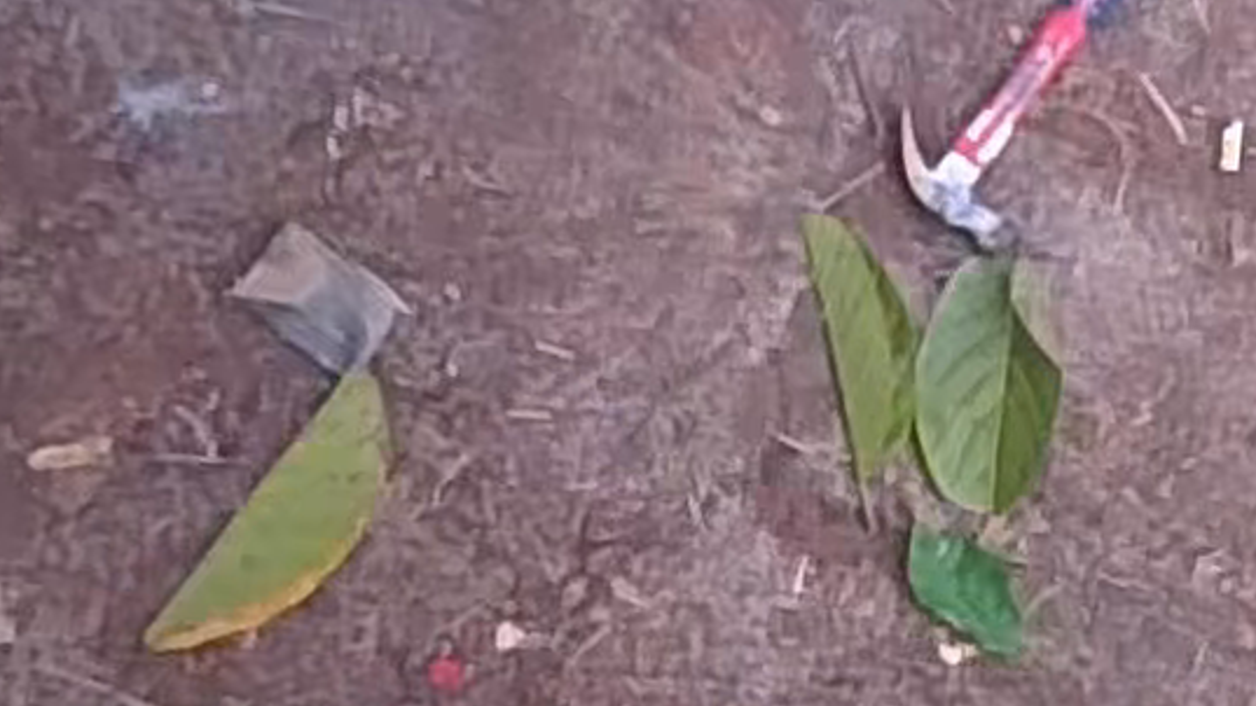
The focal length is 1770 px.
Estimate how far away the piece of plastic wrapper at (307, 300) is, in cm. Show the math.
Edges: (258, 254), (384, 348)
True size: about 9.6 cm
Size in the image = sqrt((384 - 258)^2 + (348 - 254)^2) = 157 px
Depth = focal length * true size / size in the image = 1770 * 9.6 / 157 = 108.2 cm
